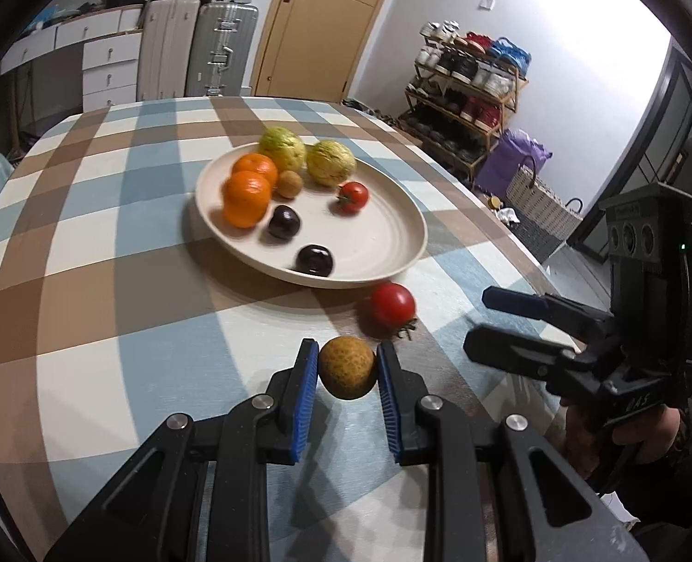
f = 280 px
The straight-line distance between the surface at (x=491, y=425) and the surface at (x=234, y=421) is 3 inches.
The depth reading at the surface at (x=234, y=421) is 3 inches.
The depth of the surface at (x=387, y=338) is 8 inches.
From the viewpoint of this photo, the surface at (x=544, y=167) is 56 inches away.
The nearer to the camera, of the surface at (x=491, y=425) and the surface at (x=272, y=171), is the surface at (x=491, y=425).
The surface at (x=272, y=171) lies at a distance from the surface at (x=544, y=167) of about 76 inches.
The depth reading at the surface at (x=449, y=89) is 62 inches.
